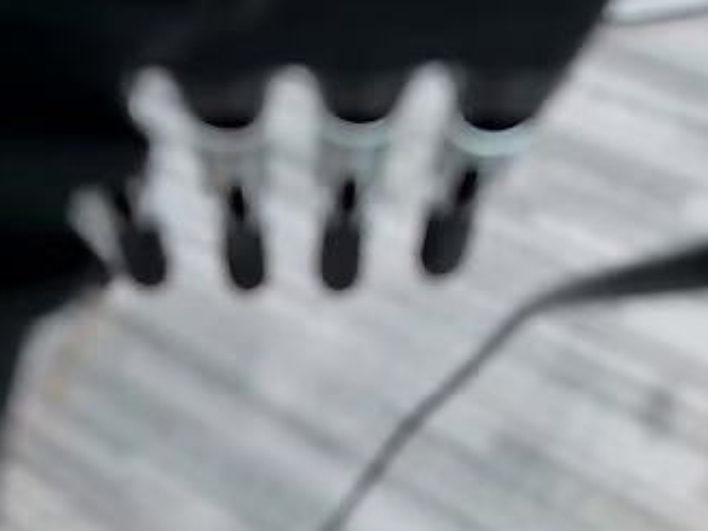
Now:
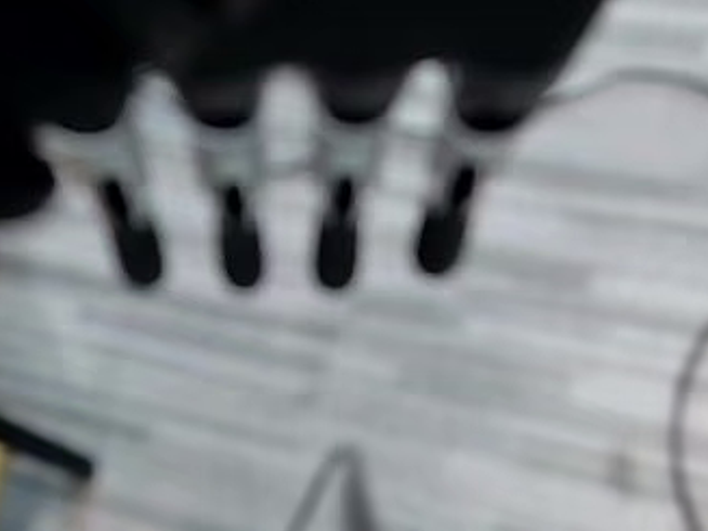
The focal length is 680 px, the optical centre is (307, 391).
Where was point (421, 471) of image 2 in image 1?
[439, 357]
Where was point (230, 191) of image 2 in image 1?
on the gripper
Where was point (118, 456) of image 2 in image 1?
hidden
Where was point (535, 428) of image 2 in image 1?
[577, 342]
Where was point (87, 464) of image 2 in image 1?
[103, 269]
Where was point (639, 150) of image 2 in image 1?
out of view
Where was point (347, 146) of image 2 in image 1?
on the gripper
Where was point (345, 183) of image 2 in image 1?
on the gripper
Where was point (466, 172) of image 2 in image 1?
on the gripper
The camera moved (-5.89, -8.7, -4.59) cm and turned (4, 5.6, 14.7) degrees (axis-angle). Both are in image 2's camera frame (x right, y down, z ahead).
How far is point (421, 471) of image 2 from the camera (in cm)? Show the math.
Match in image 1: (439, 357)
Lens distortion: small
With the camera's turn undone = (439, 357) rotated by (-4, -5.6, -14.7) degrees = (365, 381)
Disparity in y = 381 − 471 = -90 px
Pixels from centre = 381 − 391 = -10 px
Depth = (focal length × move down − pixels from centre × move ahead) ÷ disparity = (680 × (-8.7) − (-10) × (-4.59)) ÷ (-90) = (-5916 − 45.9) ÷ (-90) = -5961.9 ÷ (-90) = 66.2 cm
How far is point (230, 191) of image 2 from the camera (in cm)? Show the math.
Match in image 1: it moves with the camera, so can't triangulate
Estimated depth ≈ 15.8 cm
